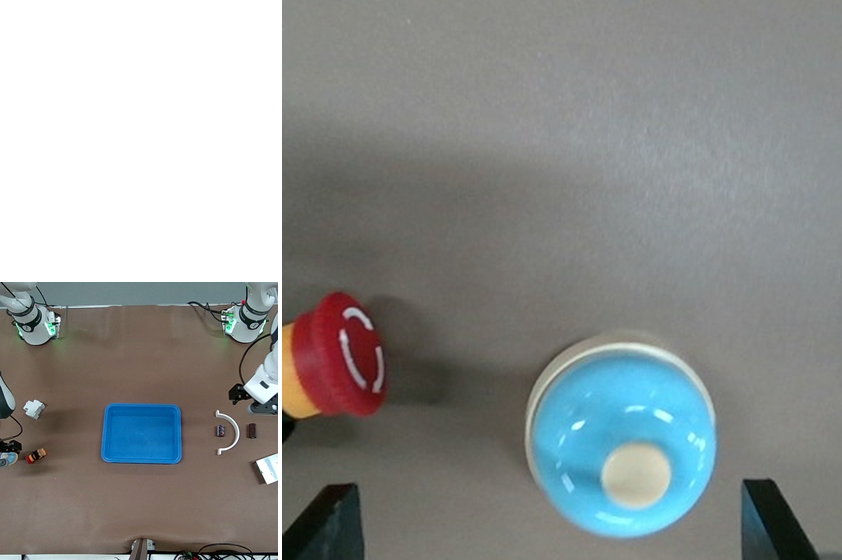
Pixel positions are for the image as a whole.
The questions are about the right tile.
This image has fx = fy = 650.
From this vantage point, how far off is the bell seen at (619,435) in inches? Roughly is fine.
7 inches
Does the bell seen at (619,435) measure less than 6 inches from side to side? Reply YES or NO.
YES
